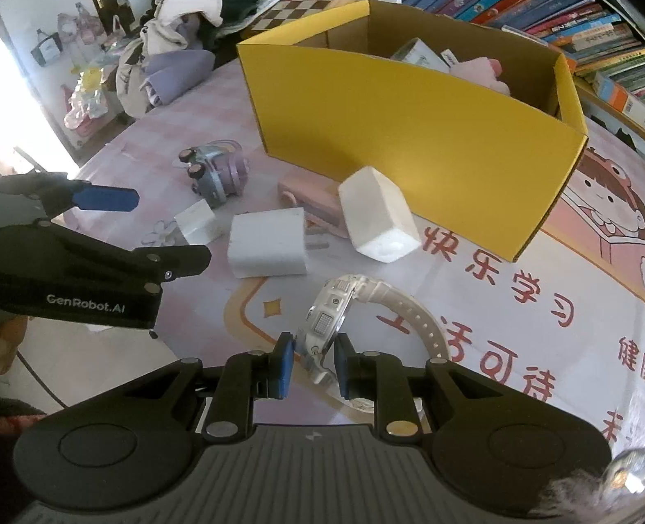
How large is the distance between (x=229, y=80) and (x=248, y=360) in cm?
46.1

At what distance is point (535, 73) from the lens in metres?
0.22

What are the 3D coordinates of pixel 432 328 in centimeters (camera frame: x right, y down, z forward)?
(5.8, 3.4, 15.0)

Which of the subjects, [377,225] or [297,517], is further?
[377,225]

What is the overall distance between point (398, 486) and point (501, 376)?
15.7 centimetres

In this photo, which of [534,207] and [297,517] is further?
[534,207]

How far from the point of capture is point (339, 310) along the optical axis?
0.424 feet

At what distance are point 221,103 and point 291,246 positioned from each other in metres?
0.29

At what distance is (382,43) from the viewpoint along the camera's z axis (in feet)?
1.00

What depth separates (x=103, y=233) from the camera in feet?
0.83

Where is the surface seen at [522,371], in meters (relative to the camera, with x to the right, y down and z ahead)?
(0.129, 0.069, 0.156)

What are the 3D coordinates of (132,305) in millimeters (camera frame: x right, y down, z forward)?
(-70, 16, 97)

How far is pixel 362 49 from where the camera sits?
311 millimetres

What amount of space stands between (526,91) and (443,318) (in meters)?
0.27

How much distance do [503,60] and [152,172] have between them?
40.7 cm

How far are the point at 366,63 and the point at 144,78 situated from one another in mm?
598

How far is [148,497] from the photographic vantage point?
0.03 m

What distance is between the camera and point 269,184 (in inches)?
10.21

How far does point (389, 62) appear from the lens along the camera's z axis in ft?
0.45

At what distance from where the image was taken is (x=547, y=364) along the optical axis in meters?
0.15

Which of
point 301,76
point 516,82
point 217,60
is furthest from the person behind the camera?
point 217,60

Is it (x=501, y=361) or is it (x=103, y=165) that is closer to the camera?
(x=501, y=361)

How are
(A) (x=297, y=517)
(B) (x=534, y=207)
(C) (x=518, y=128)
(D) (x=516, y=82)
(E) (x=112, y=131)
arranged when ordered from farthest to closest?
1. (E) (x=112, y=131)
2. (D) (x=516, y=82)
3. (B) (x=534, y=207)
4. (C) (x=518, y=128)
5. (A) (x=297, y=517)
